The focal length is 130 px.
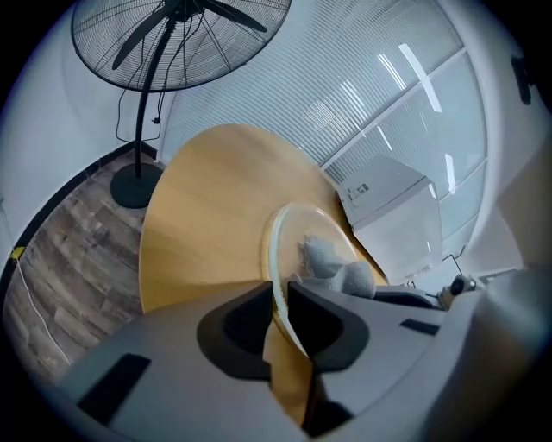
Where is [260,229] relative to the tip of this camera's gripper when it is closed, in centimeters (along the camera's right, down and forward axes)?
(-2.7, -4.4, 3.3)

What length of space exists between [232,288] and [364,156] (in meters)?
0.96

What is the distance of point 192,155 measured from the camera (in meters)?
0.13

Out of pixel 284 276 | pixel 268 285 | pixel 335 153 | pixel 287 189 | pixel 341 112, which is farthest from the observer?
pixel 335 153

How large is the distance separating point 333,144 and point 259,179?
727 millimetres

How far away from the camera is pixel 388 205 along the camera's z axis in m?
0.26

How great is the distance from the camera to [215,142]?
172mm

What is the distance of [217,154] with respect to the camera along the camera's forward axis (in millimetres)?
161

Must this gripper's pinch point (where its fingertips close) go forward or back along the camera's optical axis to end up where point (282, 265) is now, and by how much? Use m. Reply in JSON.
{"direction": "forward", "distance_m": 0.021}

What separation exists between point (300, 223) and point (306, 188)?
17.4cm

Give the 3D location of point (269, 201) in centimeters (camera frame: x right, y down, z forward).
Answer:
(-1.2, -2.8, 18.4)

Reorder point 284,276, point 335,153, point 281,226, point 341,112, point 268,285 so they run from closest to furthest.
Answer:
point 268,285 → point 284,276 → point 281,226 → point 341,112 → point 335,153

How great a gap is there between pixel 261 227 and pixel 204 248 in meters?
0.07

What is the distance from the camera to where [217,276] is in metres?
0.09

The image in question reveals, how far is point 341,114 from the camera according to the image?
1.841ft

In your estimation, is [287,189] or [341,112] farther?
[341,112]

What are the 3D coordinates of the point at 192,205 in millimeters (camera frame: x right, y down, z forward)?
(-74, -13, 101)

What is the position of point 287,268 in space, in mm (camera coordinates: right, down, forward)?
(10, 50, 132)

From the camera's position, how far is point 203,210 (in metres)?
0.11

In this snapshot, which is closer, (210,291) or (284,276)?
(210,291)

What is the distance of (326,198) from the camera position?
40.0 cm

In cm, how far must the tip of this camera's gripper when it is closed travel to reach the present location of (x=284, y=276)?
1.6

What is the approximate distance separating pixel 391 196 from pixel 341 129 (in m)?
0.59

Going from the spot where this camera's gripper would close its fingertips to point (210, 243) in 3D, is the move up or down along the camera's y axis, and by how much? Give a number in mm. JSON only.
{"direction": "up", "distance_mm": 35}

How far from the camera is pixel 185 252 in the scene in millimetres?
79

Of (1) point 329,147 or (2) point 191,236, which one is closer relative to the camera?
(2) point 191,236
